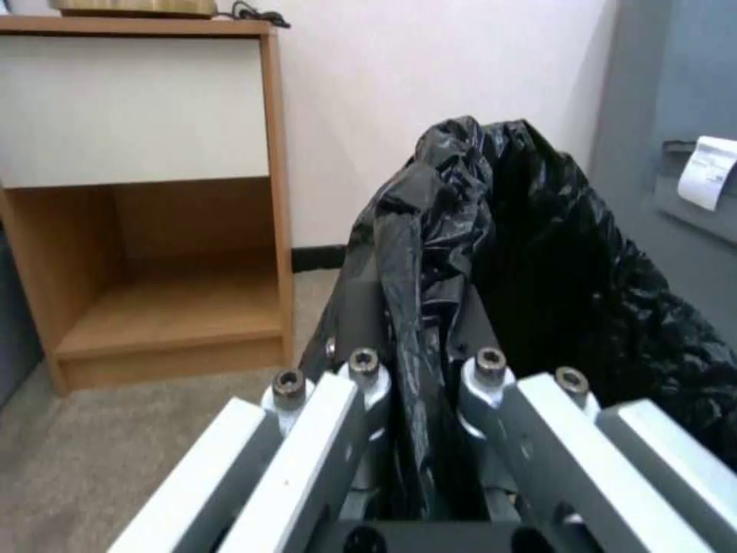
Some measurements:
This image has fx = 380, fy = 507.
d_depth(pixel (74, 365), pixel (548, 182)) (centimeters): 42.7
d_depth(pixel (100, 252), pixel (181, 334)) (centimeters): 11.0
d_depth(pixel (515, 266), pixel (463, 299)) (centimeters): 10.3
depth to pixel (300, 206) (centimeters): 93.4
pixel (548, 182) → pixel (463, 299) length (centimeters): 12.1
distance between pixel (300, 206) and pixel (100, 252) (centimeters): 42.7
